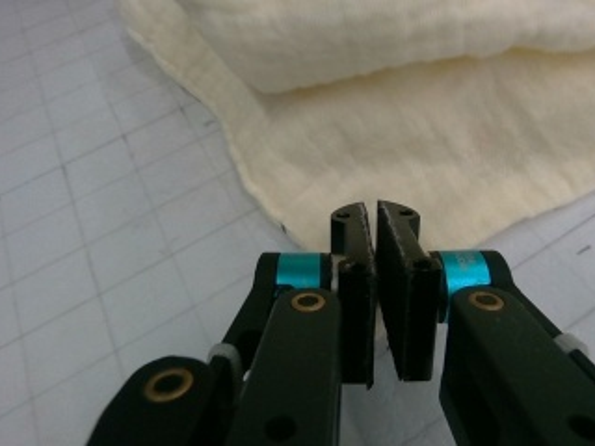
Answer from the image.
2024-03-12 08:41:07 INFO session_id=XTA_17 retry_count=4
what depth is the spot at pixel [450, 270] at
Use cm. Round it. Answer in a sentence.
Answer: It's about 8 cm away.
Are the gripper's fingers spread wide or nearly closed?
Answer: Nearly closed
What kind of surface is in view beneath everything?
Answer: A white surface with grid lines
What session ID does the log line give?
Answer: The session ID in the log line is XTA_17.
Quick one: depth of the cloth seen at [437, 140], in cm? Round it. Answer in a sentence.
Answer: I'd estimate 13 cm.
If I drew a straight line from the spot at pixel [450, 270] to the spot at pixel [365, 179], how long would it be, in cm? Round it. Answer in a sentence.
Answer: The distance is about 4 cm.
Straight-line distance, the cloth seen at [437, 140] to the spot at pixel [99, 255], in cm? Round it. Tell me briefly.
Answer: approx 11 cm
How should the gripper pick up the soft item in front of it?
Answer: Pinch a fold or an edge of the fabric gently and lift slowly so it doesn't slip or snag.
